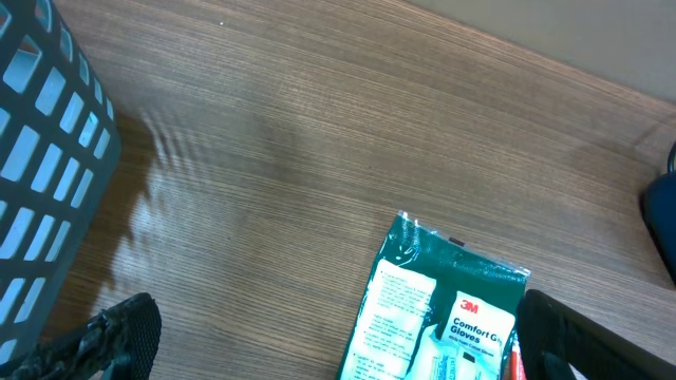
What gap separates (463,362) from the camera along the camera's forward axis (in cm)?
27.7

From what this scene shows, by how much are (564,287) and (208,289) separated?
1.075 feet

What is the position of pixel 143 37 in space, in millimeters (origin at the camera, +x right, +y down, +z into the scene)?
(-189, -148, 328)

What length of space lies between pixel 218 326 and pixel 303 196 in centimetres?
12.7

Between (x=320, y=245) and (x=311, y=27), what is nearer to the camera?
(x=320, y=245)

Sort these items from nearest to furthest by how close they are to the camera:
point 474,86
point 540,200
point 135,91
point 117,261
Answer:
point 117,261 < point 135,91 < point 540,200 < point 474,86

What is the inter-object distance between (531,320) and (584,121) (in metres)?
0.400

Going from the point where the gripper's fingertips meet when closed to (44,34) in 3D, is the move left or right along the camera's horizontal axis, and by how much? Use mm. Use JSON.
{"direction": "left", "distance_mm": 140}

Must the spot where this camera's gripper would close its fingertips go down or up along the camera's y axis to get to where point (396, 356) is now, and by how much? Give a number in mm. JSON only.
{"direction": "down", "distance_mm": 98}

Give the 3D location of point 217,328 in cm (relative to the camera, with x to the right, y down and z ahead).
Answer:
(-9.6, 10.8, 26.8)

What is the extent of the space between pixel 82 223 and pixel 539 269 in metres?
0.395

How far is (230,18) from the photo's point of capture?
35.0cm

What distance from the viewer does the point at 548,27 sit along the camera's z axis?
38.1 cm

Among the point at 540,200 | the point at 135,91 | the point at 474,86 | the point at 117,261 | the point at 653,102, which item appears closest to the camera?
the point at 117,261

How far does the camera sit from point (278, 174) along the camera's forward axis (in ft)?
1.022

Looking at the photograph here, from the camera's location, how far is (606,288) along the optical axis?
33.6cm

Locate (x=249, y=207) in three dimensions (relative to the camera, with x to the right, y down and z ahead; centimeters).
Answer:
(-7.8, 1.4, 29.9)

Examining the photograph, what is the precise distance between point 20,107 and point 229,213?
0.159m

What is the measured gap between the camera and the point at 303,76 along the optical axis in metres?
0.345

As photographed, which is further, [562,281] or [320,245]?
[562,281]

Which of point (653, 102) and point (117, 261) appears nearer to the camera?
point (117, 261)

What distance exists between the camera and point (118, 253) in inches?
10.67

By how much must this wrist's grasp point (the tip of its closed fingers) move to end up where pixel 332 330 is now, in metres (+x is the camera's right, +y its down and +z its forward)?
(-0.005, 0.081, 0.186)

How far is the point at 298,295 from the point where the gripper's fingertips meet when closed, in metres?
0.200

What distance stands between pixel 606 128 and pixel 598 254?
153 mm

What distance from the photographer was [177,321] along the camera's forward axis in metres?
0.265

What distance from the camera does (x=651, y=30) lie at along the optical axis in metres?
0.353
